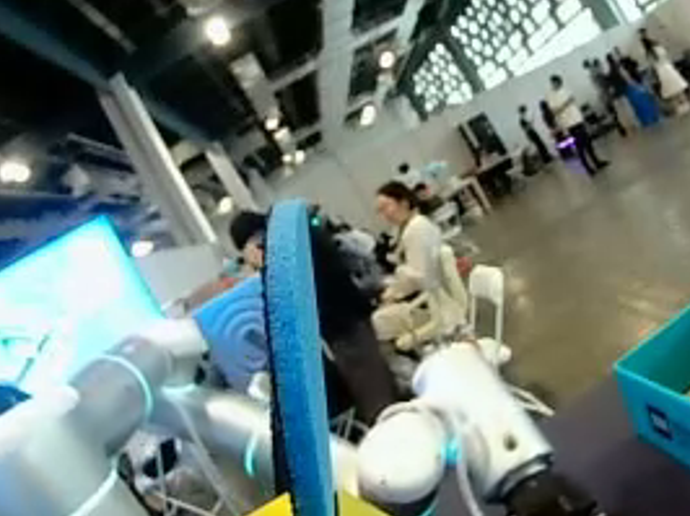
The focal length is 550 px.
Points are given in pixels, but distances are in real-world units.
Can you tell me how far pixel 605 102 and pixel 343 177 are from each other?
3.997 meters

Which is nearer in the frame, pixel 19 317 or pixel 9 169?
pixel 19 317

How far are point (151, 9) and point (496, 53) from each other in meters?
4.945

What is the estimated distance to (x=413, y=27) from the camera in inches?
298.11

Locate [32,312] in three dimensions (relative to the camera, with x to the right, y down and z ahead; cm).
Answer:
(-122.5, 20.0, 189.1)

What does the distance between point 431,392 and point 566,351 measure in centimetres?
265.2

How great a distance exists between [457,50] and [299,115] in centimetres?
258.1

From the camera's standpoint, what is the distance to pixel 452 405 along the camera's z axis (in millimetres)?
597

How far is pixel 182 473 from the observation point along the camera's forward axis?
12.120 feet

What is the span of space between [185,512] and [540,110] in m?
6.831

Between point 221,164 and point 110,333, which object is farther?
point 221,164

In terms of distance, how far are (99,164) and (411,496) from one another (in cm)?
718.0

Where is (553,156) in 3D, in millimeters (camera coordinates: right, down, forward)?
(3025, -1491, 7448)

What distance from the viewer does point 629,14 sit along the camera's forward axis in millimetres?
6409

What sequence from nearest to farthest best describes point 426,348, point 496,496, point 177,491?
1. point 496,496
2. point 426,348
3. point 177,491

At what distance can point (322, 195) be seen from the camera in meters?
7.031

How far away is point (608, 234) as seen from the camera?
433.1cm

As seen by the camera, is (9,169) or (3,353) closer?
(3,353)

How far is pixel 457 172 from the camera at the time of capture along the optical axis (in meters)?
7.399

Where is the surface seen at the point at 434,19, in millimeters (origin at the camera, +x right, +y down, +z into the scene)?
(1380, -3648, 7721)

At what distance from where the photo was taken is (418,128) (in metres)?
7.353

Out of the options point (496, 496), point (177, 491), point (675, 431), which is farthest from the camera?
point (177, 491)

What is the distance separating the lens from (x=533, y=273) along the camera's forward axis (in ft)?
15.023
